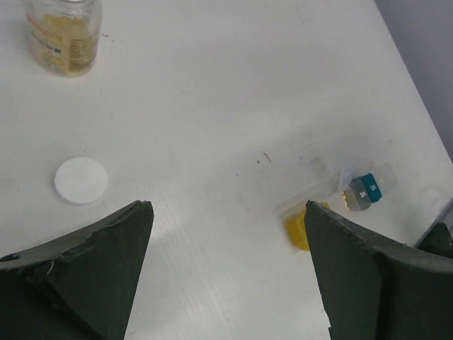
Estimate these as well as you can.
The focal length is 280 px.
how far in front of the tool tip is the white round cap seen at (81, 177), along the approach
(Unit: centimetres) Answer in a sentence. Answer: The axial distance from the jaws to the white round cap seen at (81, 177) is 6 cm.
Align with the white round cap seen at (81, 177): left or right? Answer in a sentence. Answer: To center on the white round cap seen at (81, 177), the arm must translate left.
